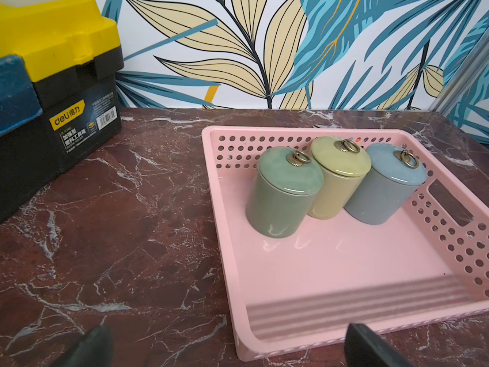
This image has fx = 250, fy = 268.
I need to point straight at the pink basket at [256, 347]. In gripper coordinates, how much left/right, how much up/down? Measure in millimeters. right by 20 millimeters, then down by 75 millimeters
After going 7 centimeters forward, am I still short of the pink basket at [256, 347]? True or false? false
